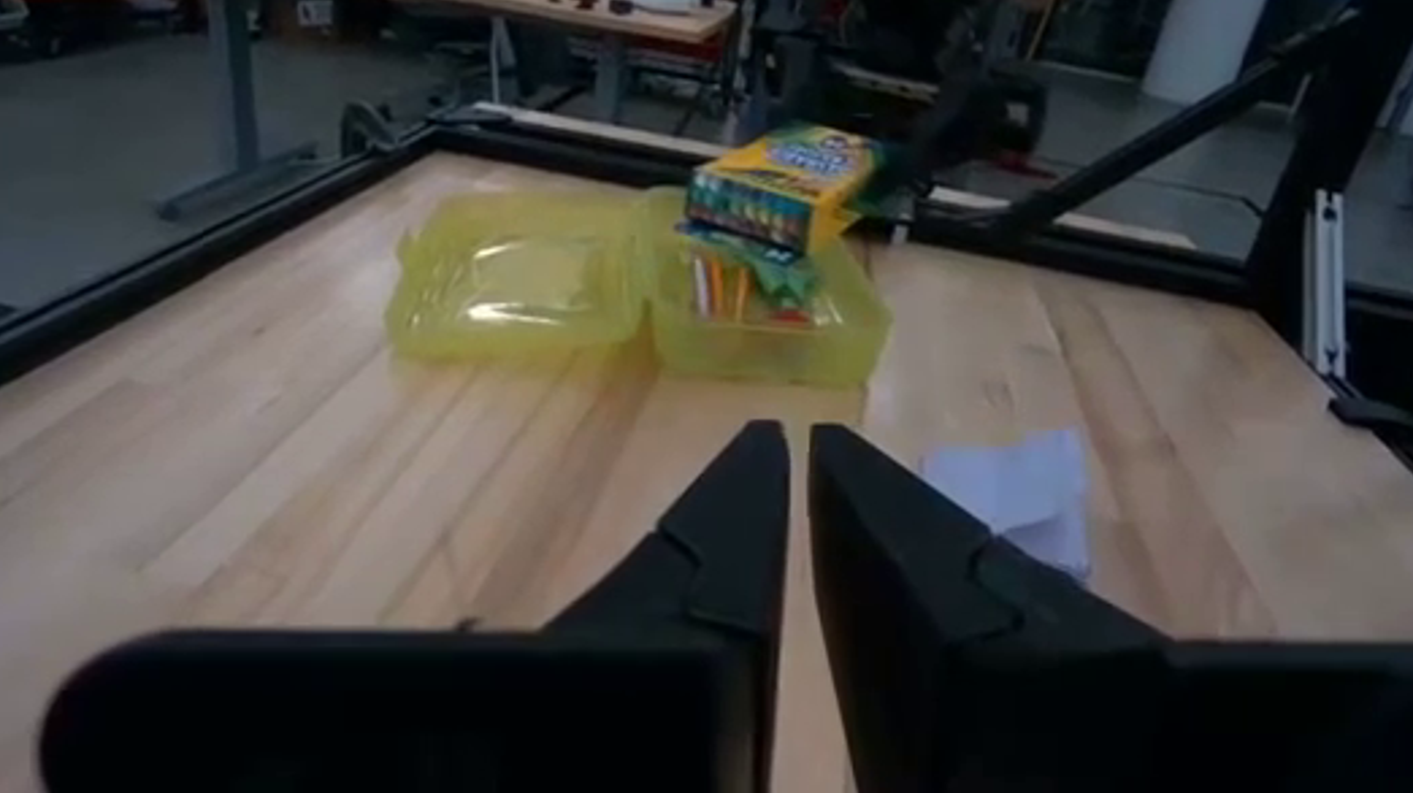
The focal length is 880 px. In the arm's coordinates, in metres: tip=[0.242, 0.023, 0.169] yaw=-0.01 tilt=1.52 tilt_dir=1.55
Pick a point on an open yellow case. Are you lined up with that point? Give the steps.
Open yellow case: at (645, 293)
Where the gripper would land, going straight down: below the image
Gap right in the image: about -0.040 m
Gap up in the image: about 0.399 m
Image right, in the arm's axes = (cos(yaw), sin(yaw)) = (cos(-0.01), sin(-0.01)) = (1.000, -0.010)
Image up, in the arm's axes = (-sin(yaw), cos(yaw)) = (0.010, 1.000)
Move = gap right * image right + gap up * image up = -0.040 * (1.000, -0.010) + 0.399 * (0.010, 1.000) = (-0.036, 0.399) m
New position = tip + move = (0.242, 0.023) + (-0.036, 0.399) = (0.206, 0.422) m
Distance to move = sqrt((-0.036)^2 + 0.399^2) = 0.401 m
Lined up (within 0.02 m)? 0.401 >= 0.02, so no
